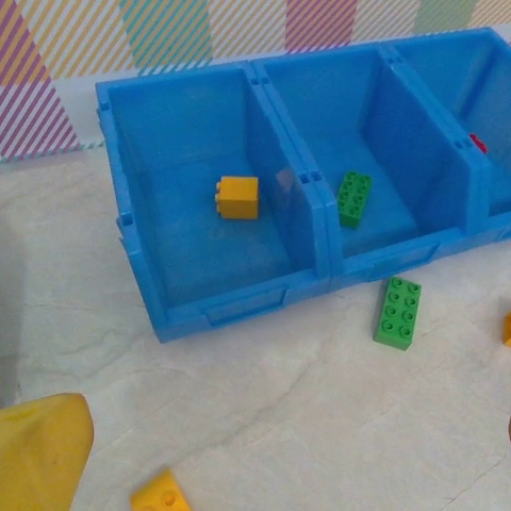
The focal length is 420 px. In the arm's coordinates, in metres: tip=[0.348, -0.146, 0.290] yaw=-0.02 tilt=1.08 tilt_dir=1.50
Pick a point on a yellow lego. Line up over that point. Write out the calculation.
Yellow lego: at (236, 197)
Spot straight below the gripper: below the picture
Gap right in the picture ~ -0.042 m
Gap up in the picture ~ 0.275 m
Picture right, in the arm's axes = (cos(yaw), sin(yaw)) = (cos(-0.02), sin(-0.02)) = (1.000, -0.020)
Picture up, in the arm's axes = (-sin(yaw), cos(yaw)) = (0.020, 1.000)
Move = gap right * picture right + gap up * picture up = -0.042 * (1.000, -0.020) + 0.275 * (0.020, 1.000) = (-0.037, 0.276) m
New position = tip + move = (0.348, -0.146) + (-0.037, 0.276) = (0.311, 0.130) m
Length of the move = sqrt((-0.037)**2 + 0.276**2) = 0.278 m
Lined up before the move (within 0.02 m)? 0.278 >= 0.02, so no
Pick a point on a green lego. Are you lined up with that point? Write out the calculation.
Green lego: at (395, 327)
Spot straight below the gripper: below the picture
Gap right in the picture ~ 0.111 m
Gap up in the picture ~ 0.145 m
Picture right, in the arm's axes = (cos(yaw), sin(yaw)) = (cos(-0.02), sin(-0.02)) = (1.000, -0.020)
Picture up, in the arm's axes = (-sin(yaw), cos(yaw)) = (0.020, 1.000)
Move = gap right * picture right + gap up * picture up = 0.111 * (1.000, -0.020) + 0.145 * (0.020, 1.000) = (0.114, 0.143) m
New position = tip + move = (0.348, -0.146) + (0.114, 0.143) = (0.462, -0.003) m
Length of the move = sqrt(0.114**2 + 0.143**2) = 0.183 m
Lined up (within 0.02 m)? 0.183 >= 0.02, so no
